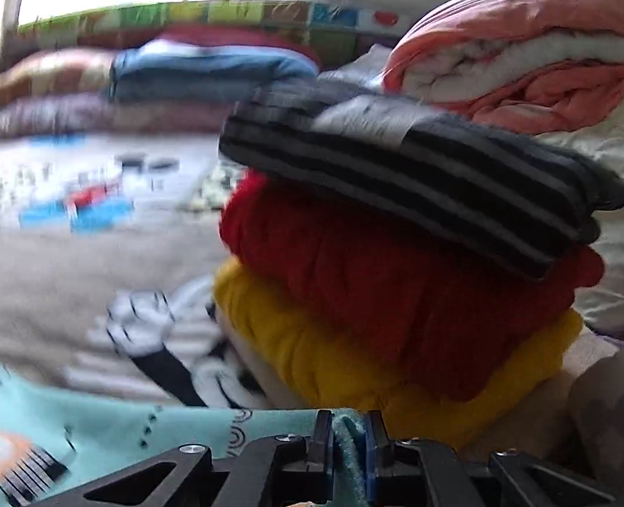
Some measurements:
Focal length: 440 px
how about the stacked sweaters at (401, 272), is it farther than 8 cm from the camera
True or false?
True

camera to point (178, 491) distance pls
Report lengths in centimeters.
6.7

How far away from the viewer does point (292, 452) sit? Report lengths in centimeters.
8.9

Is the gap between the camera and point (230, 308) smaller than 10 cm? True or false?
False

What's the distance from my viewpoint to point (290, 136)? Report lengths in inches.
7.4

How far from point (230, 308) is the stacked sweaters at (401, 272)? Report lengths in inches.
5.0

